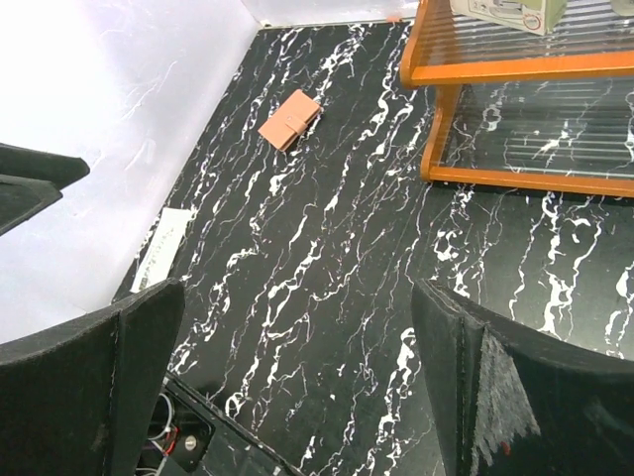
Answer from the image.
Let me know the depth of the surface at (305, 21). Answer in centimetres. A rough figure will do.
about 79 centimetres
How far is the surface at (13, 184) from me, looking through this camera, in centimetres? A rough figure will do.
about 25 centimetres
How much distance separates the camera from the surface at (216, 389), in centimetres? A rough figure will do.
about 57 centimetres
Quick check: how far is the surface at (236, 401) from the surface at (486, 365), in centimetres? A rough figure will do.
about 53 centimetres
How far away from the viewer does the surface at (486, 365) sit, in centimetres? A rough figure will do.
about 9 centimetres
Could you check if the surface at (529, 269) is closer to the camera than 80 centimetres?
yes
